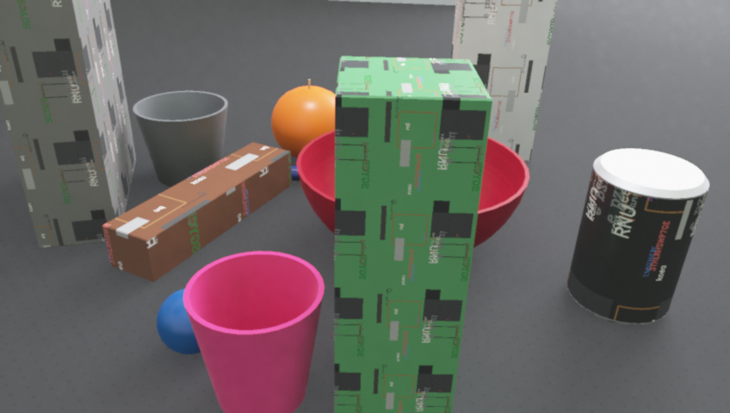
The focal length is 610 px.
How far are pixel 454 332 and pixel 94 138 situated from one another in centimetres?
32.5

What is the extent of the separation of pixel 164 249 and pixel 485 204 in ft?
0.904

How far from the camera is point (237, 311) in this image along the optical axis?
0.380m

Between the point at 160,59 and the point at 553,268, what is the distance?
0.778 meters

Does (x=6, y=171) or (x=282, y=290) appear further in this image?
(x=6, y=171)

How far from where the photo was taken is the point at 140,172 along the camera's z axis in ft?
2.113

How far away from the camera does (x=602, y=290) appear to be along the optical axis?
43.6 cm

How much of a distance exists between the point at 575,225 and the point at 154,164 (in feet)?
1.354

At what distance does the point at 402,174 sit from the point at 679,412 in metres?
0.241

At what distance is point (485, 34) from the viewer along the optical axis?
0.625 meters

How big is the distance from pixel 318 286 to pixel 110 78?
336 mm

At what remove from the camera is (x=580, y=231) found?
44.9 centimetres

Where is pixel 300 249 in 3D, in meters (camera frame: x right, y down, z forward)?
(-0.055, 0.036, 0.521)

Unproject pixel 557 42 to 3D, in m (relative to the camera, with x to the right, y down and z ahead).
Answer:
(0.379, -0.323, 1.205)

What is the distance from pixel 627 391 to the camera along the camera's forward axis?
38.6cm

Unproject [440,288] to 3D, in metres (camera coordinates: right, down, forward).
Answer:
(0.038, 0.042, 0.310)

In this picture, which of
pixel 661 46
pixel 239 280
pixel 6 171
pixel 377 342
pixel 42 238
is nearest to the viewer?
pixel 377 342

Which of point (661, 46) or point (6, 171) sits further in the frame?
point (661, 46)

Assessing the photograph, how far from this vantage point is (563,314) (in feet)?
1.483

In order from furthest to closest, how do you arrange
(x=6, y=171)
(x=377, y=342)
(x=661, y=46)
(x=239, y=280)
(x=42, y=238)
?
1. (x=661, y=46)
2. (x=6, y=171)
3. (x=42, y=238)
4. (x=239, y=280)
5. (x=377, y=342)

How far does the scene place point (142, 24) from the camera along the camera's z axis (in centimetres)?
125.0

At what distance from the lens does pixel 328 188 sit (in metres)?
0.555

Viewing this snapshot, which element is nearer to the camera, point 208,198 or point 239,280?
point 239,280
